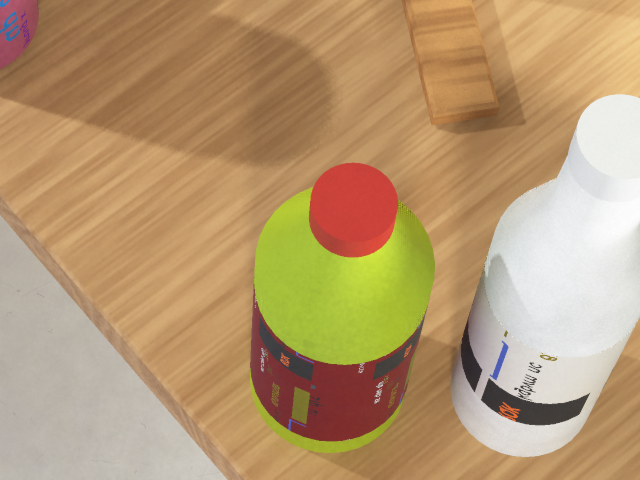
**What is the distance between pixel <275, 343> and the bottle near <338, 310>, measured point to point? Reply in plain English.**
Looks like 4.4 cm.

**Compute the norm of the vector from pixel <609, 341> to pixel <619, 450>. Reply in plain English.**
My estimate is 12.6 cm.

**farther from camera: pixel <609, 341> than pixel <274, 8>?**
no

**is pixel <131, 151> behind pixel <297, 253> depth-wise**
yes

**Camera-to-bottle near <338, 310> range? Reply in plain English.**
70.3 cm, roughly.

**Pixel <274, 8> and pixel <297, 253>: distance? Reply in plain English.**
approx 23.4 cm

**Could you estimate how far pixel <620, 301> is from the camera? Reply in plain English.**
Its depth is about 69.2 cm.

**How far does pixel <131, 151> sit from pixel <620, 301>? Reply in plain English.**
Around 26.8 cm.

